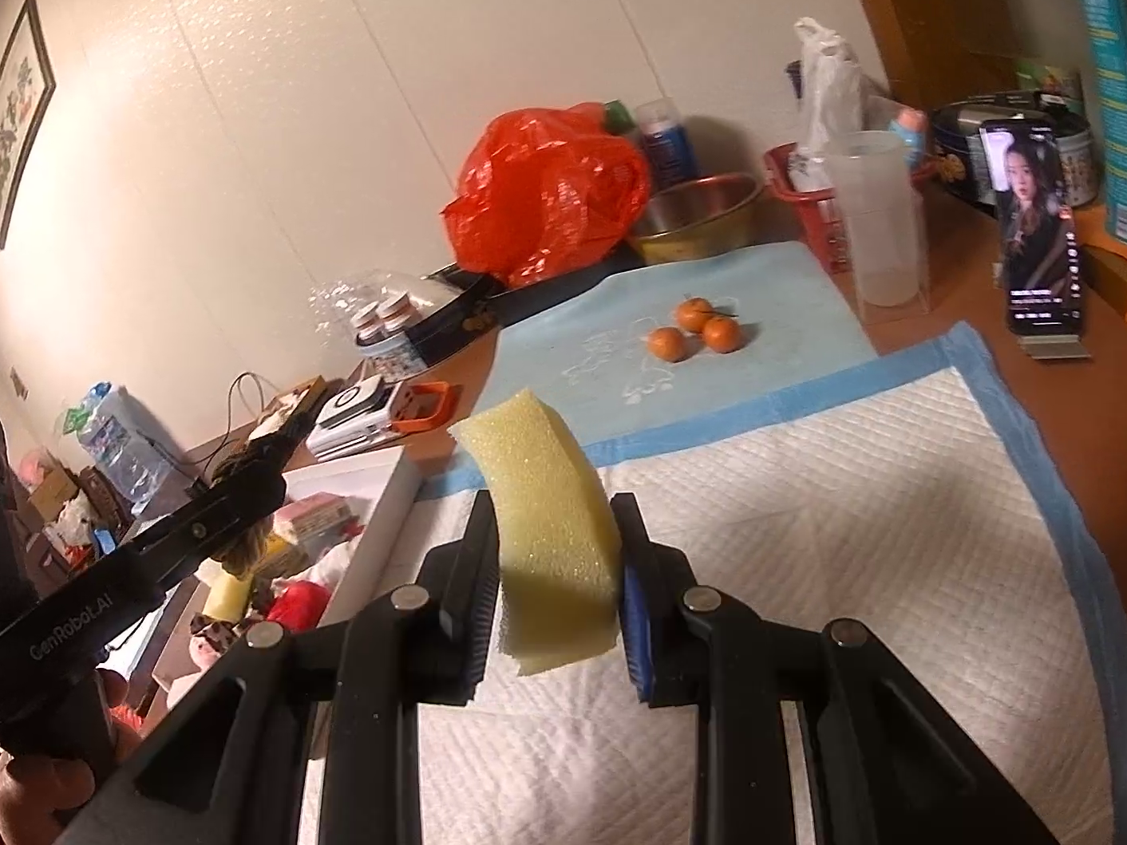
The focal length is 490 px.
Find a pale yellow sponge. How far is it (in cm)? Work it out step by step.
Location: (558, 531)
Edge pixels: (500, 538), (611, 513)
Size in the image = √((611 − 500)² + (538 − 513)²) = 114 px
Actual size ≈ 2.3 cm
Distance from the camera = focal length × actual size / size in the image = 490 × 2.3 / 114 = 9.9 cm
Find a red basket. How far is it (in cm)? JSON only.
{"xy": [824, 232], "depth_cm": 40.9}
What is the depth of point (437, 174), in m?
0.79
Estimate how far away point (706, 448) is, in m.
0.34
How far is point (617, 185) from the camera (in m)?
0.52
